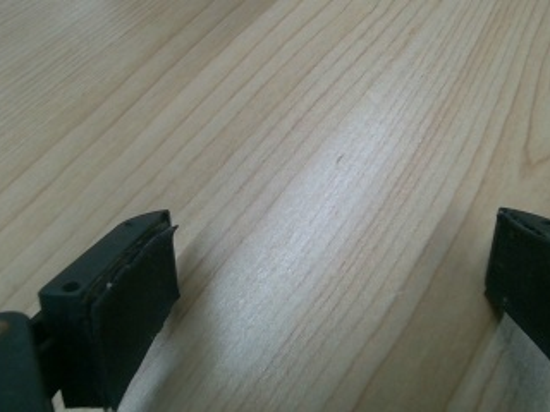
Which object has the greater depth, the spot at (220, 122) or the spot at (36, 390)?
=> The spot at (220, 122).
What distance is the spot at (167, 349) from the camera at? Give it in centimeters. Round it. Write numbers in words.
=> Ten centimetres.
What's the camera depth reading for the spot at (406, 79)? Give it in centimeters. Round it. Write numbers in words.
=> Thirteen centimetres.
What's the 3D distance the spot at (167, 349) to the spot at (36, 390)? Give it in centimeters. Round it. Write numbers in words.
=> Six centimetres.
I want to know how far the spot at (459, 260) is from the camera. Give it in centimeters. Round it. Write numbers in words.
=> Eleven centimetres.
the spot at (116, 172) vs the spot at (281, 381), which is further away
=> The spot at (116, 172).
How far is the spot at (406, 79) located from the spot at (116, 172)? Give it in centimeters. Round it. Write numbers in words.
=> Eleven centimetres.
